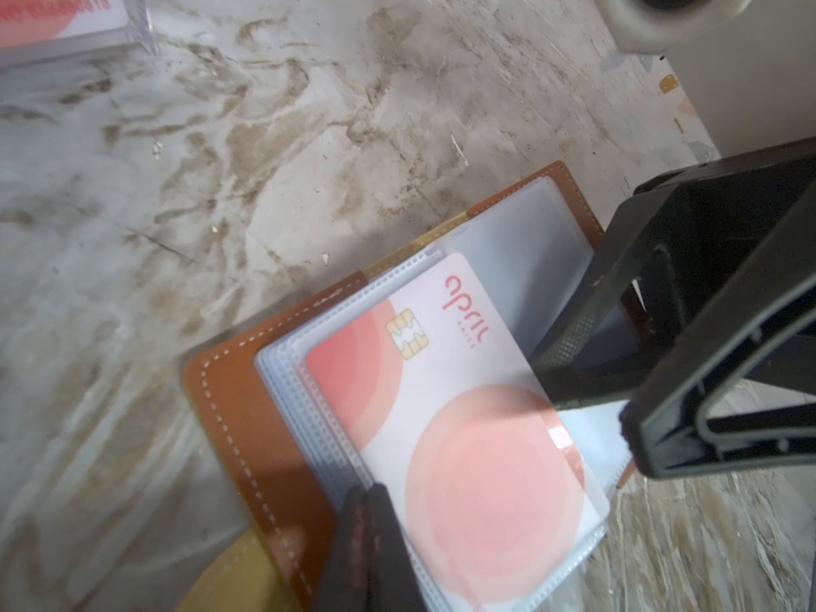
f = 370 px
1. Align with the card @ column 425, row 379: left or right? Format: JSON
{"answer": "right"}
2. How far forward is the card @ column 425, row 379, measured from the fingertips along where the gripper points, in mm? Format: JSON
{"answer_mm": 22}
